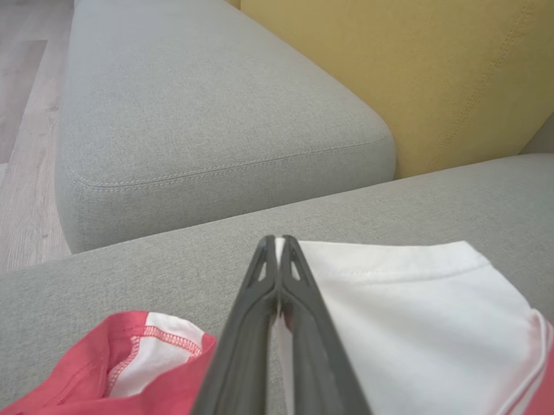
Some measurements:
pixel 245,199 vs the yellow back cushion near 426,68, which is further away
yellow back cushion near 426,68

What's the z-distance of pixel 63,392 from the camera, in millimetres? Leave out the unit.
135

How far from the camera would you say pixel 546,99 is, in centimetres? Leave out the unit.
49.9

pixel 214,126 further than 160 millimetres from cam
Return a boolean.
True

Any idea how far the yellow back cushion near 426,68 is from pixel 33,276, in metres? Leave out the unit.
0.606

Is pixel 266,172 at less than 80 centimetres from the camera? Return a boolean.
True

